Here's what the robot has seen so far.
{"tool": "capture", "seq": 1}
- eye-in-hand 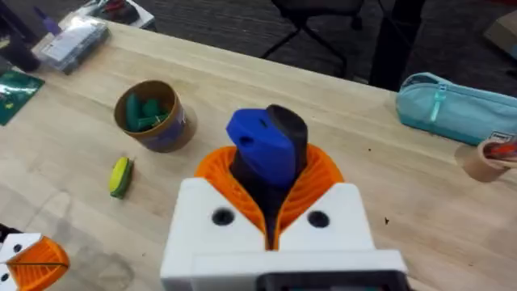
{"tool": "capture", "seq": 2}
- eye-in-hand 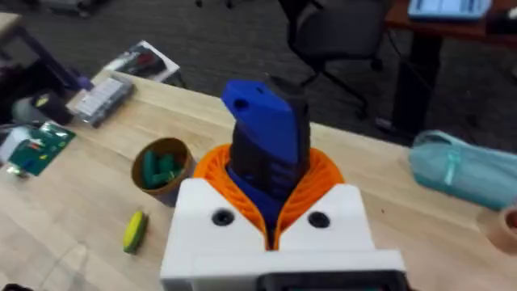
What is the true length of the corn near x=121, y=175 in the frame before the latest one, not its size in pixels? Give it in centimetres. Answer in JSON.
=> {"result_cm": 9}
